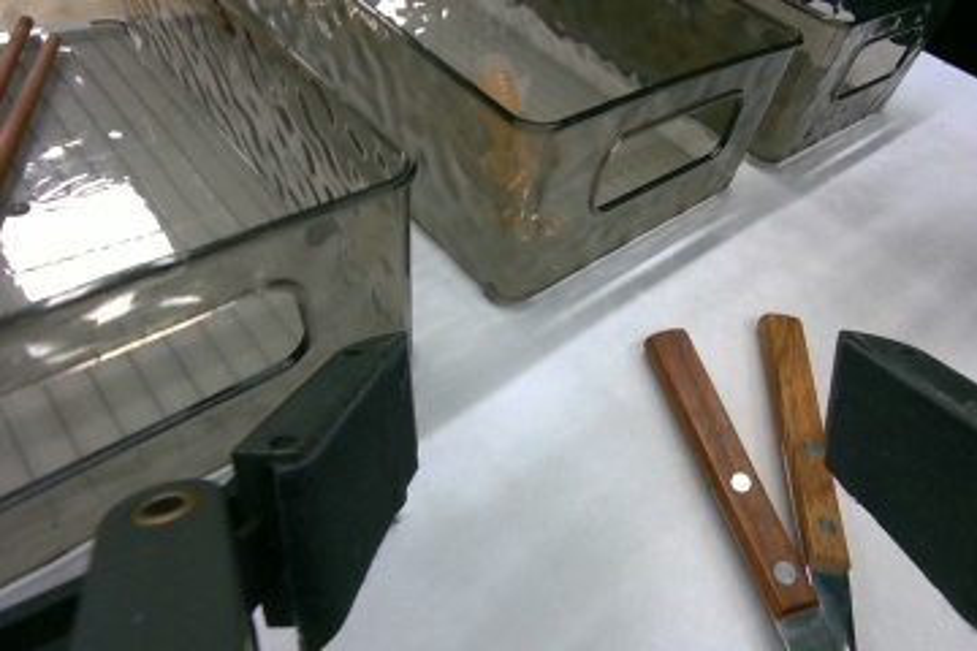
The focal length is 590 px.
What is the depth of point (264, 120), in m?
0.20
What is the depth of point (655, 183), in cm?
23.3
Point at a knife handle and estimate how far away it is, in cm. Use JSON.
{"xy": [687, 389], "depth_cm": 19.6}
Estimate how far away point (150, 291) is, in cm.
10.9
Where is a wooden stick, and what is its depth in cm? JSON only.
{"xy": [36, 74], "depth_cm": 24.4}
